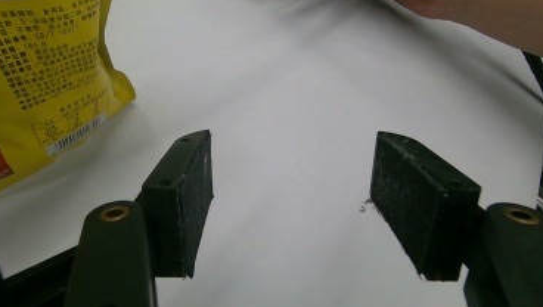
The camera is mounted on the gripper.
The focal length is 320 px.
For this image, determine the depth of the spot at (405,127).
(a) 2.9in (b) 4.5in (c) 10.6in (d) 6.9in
c
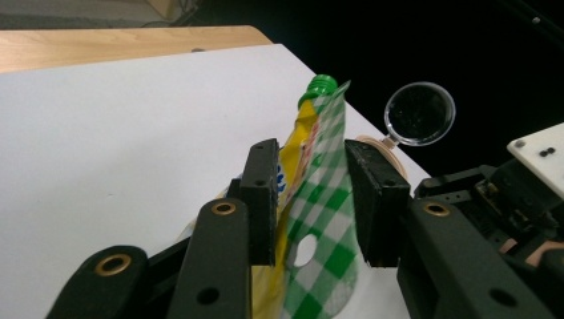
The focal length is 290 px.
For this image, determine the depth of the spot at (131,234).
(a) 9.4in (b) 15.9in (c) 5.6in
a
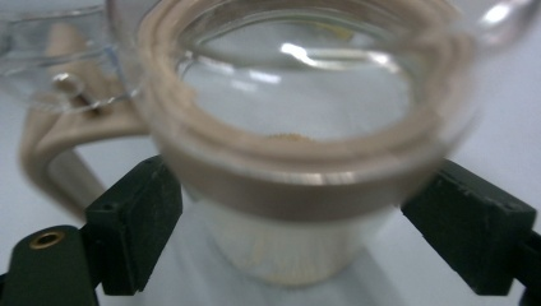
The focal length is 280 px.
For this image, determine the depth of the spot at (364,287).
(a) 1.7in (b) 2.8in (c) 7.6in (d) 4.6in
d
